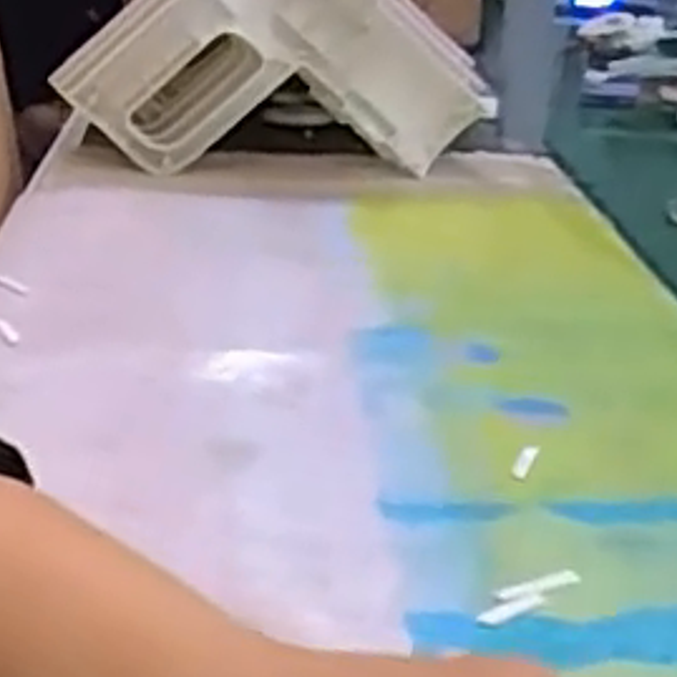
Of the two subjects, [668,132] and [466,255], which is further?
[668,132]

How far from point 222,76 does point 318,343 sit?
1.098 feet

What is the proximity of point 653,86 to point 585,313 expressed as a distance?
0.619 metres

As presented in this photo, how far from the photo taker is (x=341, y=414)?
57.6 centimetres

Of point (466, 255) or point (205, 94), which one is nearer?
point (466, 255)

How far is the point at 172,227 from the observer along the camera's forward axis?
816 millimetres

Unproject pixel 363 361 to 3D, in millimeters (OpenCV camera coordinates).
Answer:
(11, 9, 619)

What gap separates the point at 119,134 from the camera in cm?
90.1

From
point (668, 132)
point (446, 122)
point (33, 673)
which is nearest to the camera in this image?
point (33, 673)

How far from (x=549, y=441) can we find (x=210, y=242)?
294 millimetres

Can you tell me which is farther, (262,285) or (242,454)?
(262,285)

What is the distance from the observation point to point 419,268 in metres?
0.731

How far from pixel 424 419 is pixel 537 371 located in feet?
0.227

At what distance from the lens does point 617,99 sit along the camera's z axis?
1.240 m

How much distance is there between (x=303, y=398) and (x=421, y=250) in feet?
0.655

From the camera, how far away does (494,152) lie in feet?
3.280

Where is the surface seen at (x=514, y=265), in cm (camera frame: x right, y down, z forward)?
(9.1, -3.8, 74.6)

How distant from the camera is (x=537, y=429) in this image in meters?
0.569

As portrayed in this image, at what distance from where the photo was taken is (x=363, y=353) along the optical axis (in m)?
0.626

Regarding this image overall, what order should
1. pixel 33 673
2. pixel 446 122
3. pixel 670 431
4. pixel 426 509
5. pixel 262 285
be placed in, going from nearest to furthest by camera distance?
pixel 33 673 < pixel 426 509 < pixel 670 431 < pixel 262 285 < pixel 446 122

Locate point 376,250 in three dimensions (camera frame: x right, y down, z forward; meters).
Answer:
(0.020, -0.047, 0.762)

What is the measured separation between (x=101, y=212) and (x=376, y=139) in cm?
19.3

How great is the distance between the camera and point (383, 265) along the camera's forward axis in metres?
0.738
